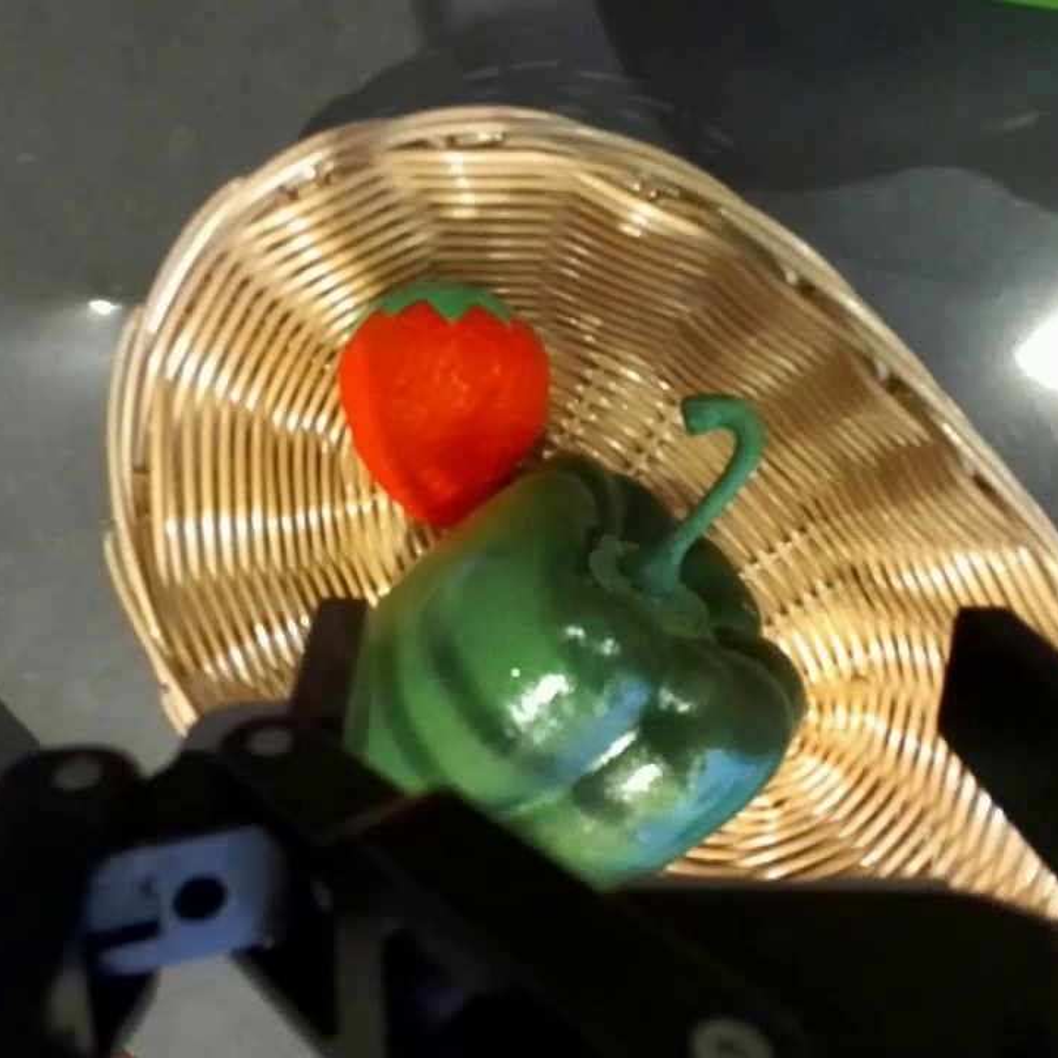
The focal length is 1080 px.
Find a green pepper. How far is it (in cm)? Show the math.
Pixel: (576, 692)
Endpoints: (488, 502), (739, 809)
Size in pixels = sqrt((739 - 488)^2 + (809 - 502)^2) = 397 px
True size: about 7.0 cm
Distance from the camera = focal length * true size / size in pixels = 1080 * 7.0 / 397 = 19.0 cm
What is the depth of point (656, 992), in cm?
7.3
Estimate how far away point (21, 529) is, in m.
0.284
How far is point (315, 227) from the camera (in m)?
0.215
